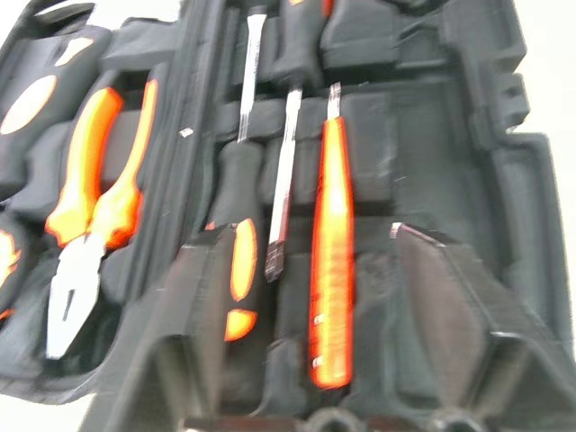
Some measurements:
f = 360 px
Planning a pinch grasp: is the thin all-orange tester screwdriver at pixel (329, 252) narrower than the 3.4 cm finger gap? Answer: Yep
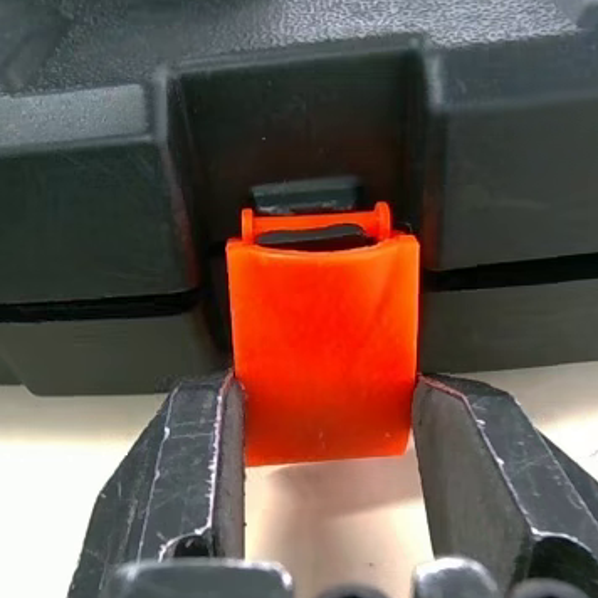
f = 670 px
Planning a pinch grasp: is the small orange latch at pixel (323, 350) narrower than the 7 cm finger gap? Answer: Yep
